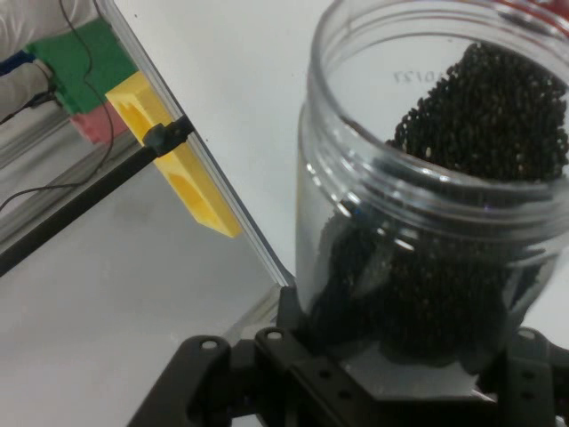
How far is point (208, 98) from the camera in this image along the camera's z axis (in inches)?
22.19

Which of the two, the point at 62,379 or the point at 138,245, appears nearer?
the point at 62,379

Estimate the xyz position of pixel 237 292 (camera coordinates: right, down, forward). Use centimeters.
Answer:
(-10.3, 17.3, 117.5)

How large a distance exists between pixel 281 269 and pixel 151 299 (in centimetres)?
50.9

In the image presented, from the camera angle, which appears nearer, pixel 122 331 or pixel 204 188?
pixel 204 188

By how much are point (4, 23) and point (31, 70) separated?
382 millimetres

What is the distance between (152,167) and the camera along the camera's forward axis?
72.76 inches

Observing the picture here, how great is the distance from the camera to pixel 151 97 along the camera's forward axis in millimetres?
813

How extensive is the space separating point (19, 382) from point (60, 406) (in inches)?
7.49

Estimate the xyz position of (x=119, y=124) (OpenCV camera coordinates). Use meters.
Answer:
(-0.682, -0.369, 2.232)

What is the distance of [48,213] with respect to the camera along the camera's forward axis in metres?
2.155

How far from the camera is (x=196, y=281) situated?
128.2cm

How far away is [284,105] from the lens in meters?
0.456

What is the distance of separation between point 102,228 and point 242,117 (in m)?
1.270

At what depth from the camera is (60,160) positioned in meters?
2.534

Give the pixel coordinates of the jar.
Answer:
[436, 178]

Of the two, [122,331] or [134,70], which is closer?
[122,331]

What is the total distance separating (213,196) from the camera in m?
0.893
